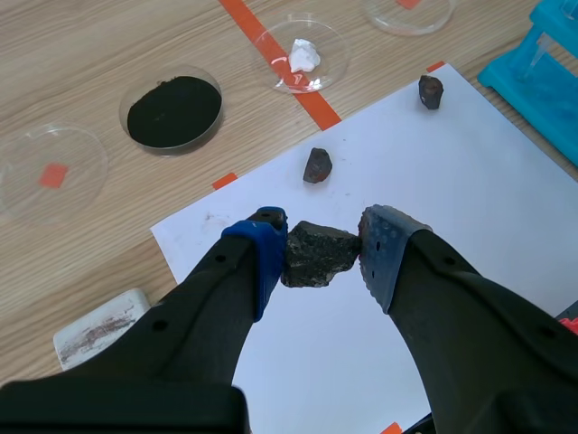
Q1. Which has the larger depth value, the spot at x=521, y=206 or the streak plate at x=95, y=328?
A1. the spot at x=521, y=206

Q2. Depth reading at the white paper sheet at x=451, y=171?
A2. ~279 millimeters

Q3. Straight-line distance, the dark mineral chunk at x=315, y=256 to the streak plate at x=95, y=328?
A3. ~177 millimeters

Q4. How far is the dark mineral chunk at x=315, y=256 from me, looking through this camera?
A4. ~131 millimeters

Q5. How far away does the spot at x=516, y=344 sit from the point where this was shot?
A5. ~71 millimeters

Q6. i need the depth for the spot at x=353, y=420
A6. ~216 millimeters

